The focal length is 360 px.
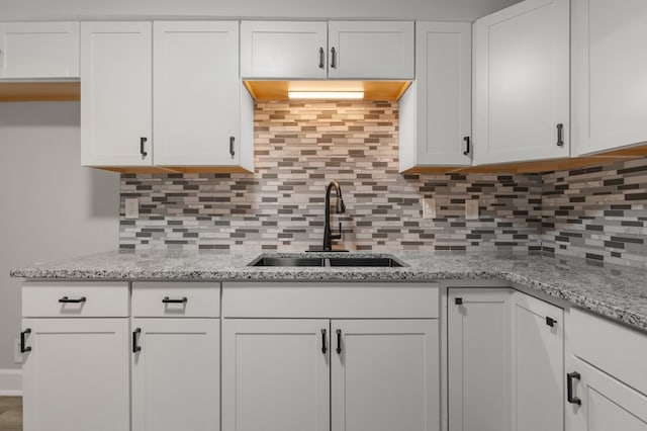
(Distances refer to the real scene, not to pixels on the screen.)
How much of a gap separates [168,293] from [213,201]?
804mm

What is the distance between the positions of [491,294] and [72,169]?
2586 millimetres

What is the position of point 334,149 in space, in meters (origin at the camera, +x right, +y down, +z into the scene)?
(0.07, -0.42, 2.24)

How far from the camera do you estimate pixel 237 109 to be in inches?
75.0

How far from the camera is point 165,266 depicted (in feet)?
5.28

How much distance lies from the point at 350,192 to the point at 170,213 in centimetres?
114

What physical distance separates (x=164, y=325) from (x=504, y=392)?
1.51 meters

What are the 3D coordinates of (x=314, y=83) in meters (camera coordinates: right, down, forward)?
(-0.05, -0.73, 1.97)

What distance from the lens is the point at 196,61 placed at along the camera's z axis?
6.22 feet

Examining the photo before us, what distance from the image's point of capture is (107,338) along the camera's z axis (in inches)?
61.4

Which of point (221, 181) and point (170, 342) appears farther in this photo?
point (221, 181)

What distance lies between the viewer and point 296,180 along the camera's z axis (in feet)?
7.35

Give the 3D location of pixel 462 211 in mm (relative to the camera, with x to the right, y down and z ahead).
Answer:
(877, -22, 2242)

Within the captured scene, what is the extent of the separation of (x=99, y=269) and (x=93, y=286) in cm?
8

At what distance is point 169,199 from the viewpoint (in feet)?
7.35

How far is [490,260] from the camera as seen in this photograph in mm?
1871

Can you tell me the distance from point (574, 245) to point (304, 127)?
168 cm

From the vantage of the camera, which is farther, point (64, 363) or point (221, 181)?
point (221, 181)

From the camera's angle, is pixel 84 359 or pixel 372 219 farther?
pixel 372 219

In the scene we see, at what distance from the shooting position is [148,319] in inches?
61.3

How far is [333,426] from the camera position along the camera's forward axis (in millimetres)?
1530
